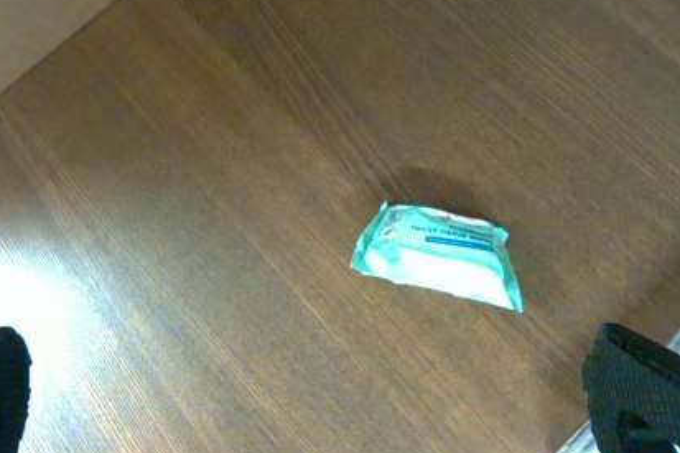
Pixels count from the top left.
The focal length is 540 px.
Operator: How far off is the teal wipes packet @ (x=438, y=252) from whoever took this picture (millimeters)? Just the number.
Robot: 386
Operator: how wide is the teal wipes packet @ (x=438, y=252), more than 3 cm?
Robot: yes
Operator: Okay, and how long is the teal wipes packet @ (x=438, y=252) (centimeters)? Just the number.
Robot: 11.3
